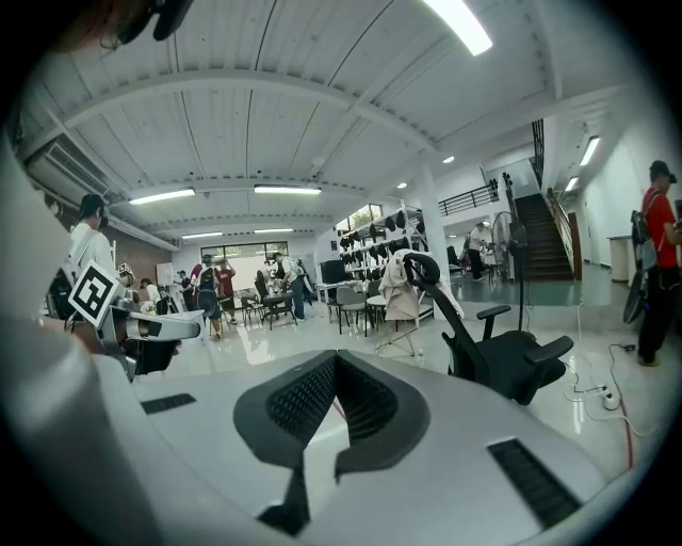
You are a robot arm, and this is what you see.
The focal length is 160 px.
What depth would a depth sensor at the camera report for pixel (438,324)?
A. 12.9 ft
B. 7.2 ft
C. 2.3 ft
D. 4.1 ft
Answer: B. 7.2 ft
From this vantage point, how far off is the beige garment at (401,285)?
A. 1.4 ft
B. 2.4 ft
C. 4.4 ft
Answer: B. 2.4 ft
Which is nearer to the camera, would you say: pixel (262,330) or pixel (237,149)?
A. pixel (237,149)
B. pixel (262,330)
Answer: A. pixel (237,149)
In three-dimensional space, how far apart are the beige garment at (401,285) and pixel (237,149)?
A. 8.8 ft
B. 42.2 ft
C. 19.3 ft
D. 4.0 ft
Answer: A. 8.8 ft
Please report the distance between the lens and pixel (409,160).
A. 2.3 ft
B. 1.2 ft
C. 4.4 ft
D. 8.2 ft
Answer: D. 8.2 ft
